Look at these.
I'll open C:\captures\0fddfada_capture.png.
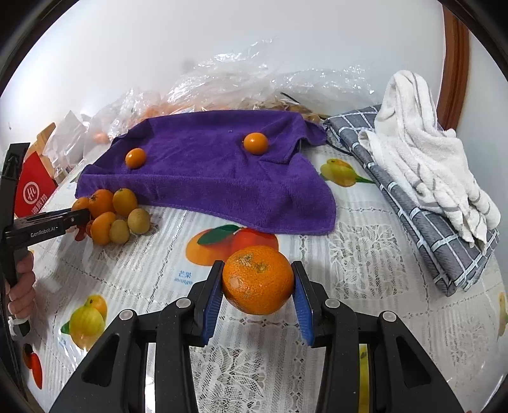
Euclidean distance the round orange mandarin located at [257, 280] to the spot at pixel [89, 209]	230 mm.
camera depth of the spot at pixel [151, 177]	187 mm.
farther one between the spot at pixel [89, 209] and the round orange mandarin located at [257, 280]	The spot at pixel [89, 209].
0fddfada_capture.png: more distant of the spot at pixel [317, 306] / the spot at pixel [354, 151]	The spot at pixel [354, 151].
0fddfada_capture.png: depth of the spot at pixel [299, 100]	328 mm.
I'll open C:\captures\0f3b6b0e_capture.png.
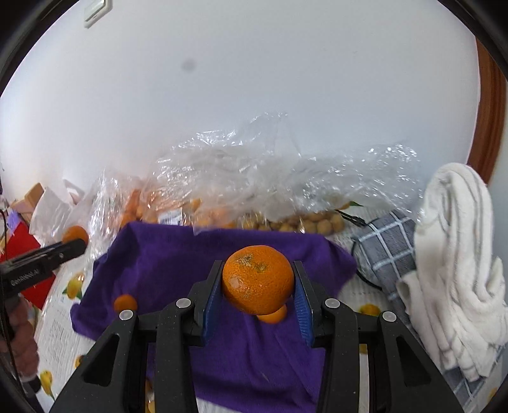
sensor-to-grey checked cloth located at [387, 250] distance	202 mm.
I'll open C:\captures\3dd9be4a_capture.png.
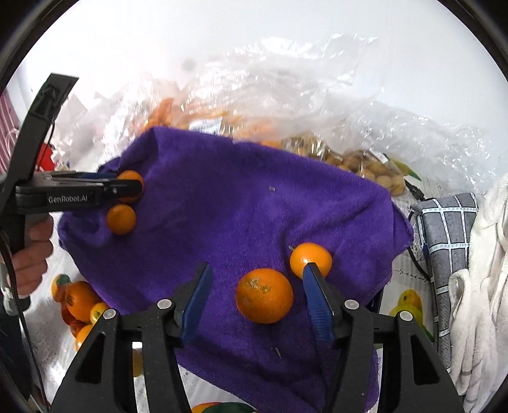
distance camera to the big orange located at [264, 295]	120 mm.
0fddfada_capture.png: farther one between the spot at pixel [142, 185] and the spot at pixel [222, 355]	The spot at pixel [142, 185].
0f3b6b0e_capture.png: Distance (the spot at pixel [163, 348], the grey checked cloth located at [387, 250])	245 mm.
